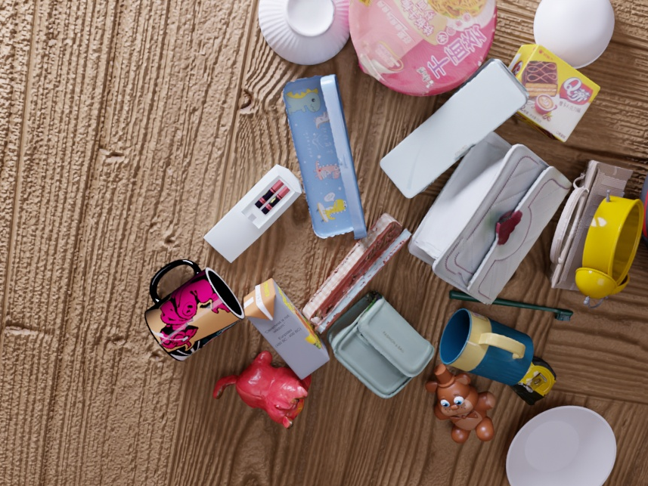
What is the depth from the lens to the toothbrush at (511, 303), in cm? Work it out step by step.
Edges: (448, 295), (572, 316)
Real size parallel to the image plane ~ 18.1 cm
Size in the image = sqrt((572 - 448)**2 + (316 - 295)**2) = 126 px
Focal length ~ 690 px
Depth = focal length * real size / size in the image = 690 * 18.1 / 126 = 99.1 cm
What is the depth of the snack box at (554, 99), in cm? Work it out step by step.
Edges: (508, 66), (583, 116)
Real size parallel to the image plane ~ 11.6 cm
Size in the image = sqrt((583 - 508)**2 + (116 - 66)**2) = 90 px
Depth = focal length * real size / size in the image = 690 * 11.6 / 90 = 88.9 cm
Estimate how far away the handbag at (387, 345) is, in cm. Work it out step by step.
Edges: (344, 313), (411, 379)
Real size parallel to the image plane ~ 13.0 cm
Size in the image = sqrt((411 - 344)**2 + (379 - 313)**2) = 94 px
Depth = focal length * real size / size in the image = 690 * 13.0 / 94 = 95.4 cm
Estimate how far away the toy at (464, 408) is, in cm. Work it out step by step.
Edges: (461, 372), (461, 443)
Real size parallel to the image plane ~ 10.2 cm
Size in the image = 443 - 372 = 71 px
Depth = focal length * real size / size in the image = 690 * 10.2 / 71 = 99.1 cm
